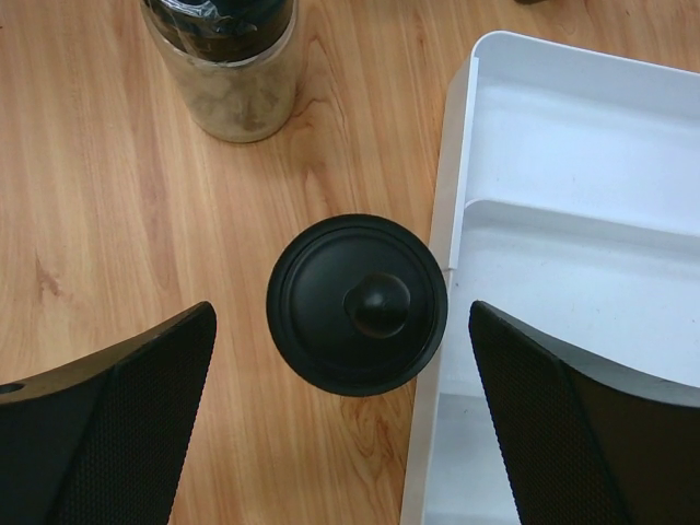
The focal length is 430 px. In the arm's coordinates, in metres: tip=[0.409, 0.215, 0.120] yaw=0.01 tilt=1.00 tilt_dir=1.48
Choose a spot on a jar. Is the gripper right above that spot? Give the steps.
Jar: pixel (232, 51)
Going straight down, the gripper lands at: (342, 318)
Offset right in the image ~ -0.042 m
Offset up in the image ~ 0.101 m
Image right, in the arm's axes = (cos(yaw), sin(yaw)) = (cos(0.01), sin(0.01)) = (1.000, 0.010)
Image up, in the arm's axes = (-sin(yaw), cos(yaw)) = (-0.010, 1.000)
Move = offset right * image right + offset up * image up = -0.042 * (1.000, 0.010) + 0.101 * (-0.010, 1.000) = (-0.043, 0.101) m
New position = tip + move = (0.409, 0.215) + (-0.043, 0.101) = (0.366, 0.316) m
Distance to move = sqrt((-0.043)**2 + 0.101**2) = 0.110 m
Lined up (within 0.02 m)? 0.110 >= 0.02, so no
